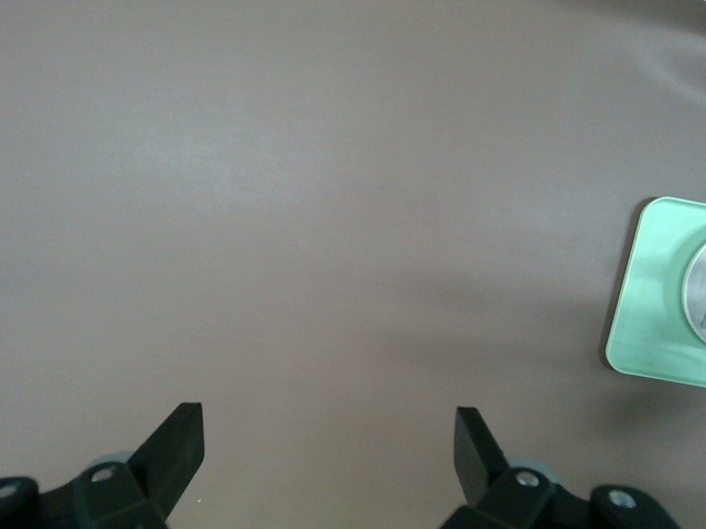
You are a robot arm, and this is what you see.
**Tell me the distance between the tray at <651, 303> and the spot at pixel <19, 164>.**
93.1 cm

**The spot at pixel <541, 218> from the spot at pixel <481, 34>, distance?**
27.0 cm

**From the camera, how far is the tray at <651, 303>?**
62.9 cm

